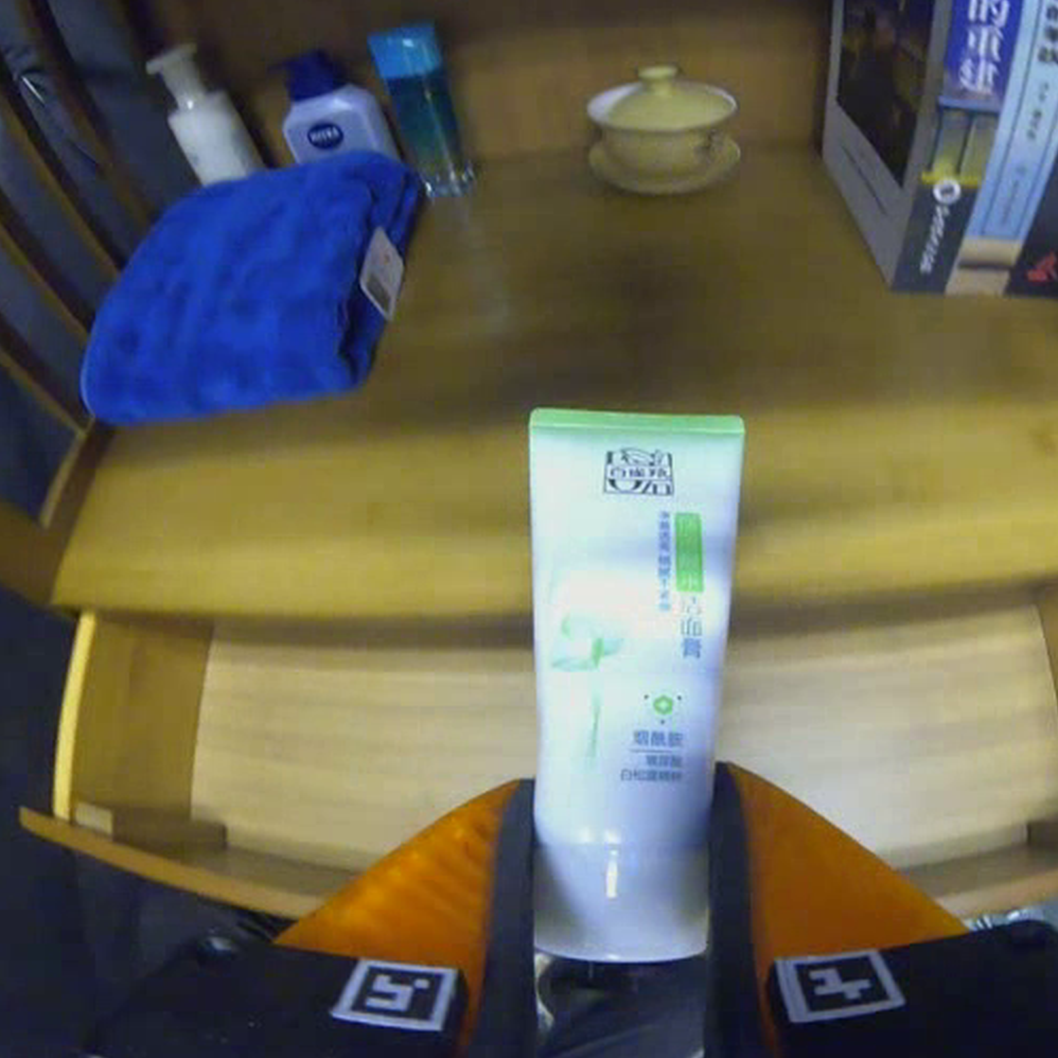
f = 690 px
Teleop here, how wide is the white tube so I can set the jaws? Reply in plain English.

In reality, the white tube is 3.3 centimetres wide.

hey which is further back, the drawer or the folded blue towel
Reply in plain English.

Between the drawer and the folded blue towel, the one lying at greater depth is the drawer.

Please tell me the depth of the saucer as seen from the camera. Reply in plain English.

The distance between the lens and the saucer is 38.7 centimetres.

